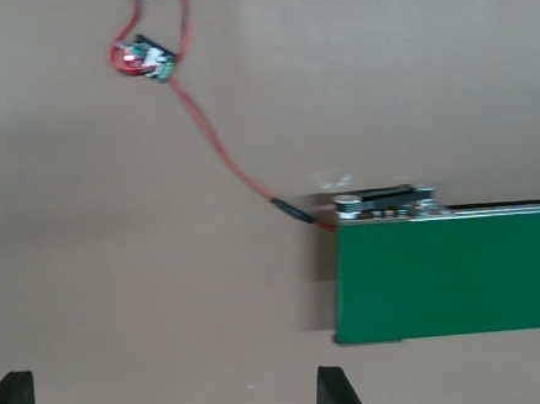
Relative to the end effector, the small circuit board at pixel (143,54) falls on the left.
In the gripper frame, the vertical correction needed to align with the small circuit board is 18.8 centimetres up.
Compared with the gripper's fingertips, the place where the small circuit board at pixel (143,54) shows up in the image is higher.
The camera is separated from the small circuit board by 52.3 centimetres.
